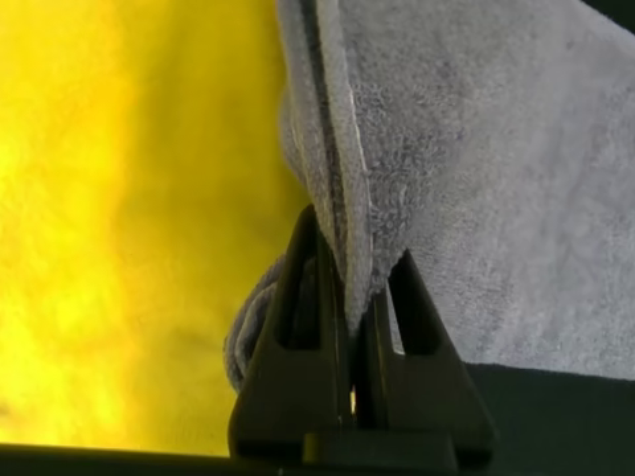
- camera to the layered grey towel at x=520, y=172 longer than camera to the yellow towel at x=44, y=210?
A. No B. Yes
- B
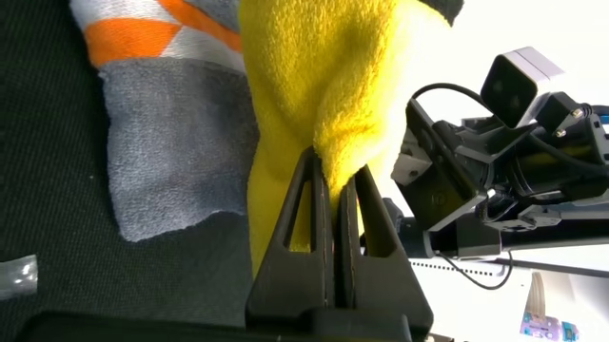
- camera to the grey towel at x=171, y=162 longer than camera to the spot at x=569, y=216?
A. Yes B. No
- B
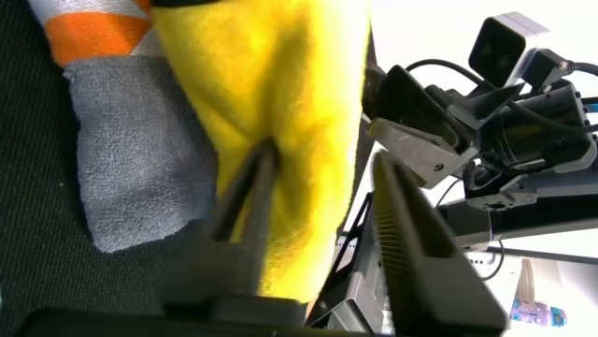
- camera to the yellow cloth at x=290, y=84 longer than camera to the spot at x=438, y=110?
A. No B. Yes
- A
